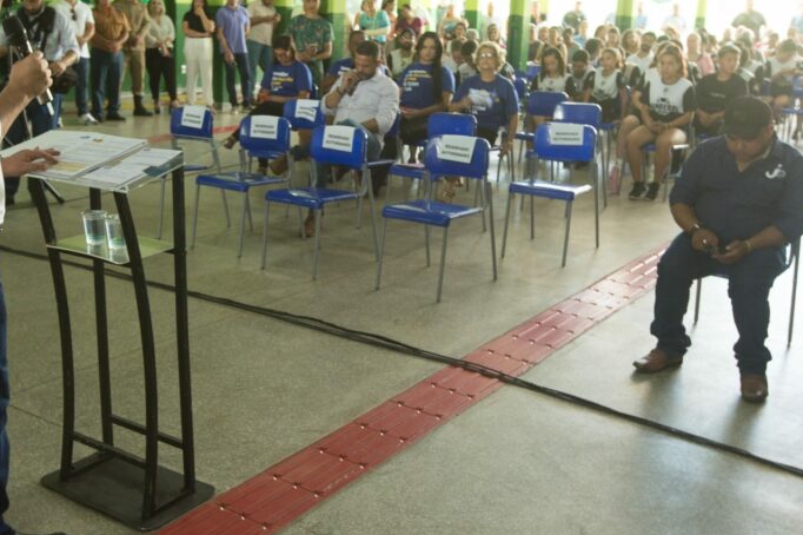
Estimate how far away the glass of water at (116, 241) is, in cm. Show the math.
Opposite edges: (110, 213), (120, 264)
Real size ≈ 15.6 cm
Size in the image = √((120 - 110)² + (264 - 213)²) = 52 px
Focal length ≈ 870 px
Depth = focal length × real size / size in the image = 870 × 15.6 / 52 = 261.0 cm
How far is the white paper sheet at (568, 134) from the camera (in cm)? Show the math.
Opposite edges: (547, 133), (584, 134)
Real size ≈ 25.7 cm
Size in the image = √((584 - 547)² + (134 - 133)²) = 37 px
Depth = focal length × real size / size in the image = 870 × 25.7 / 37 = 604.3 cm
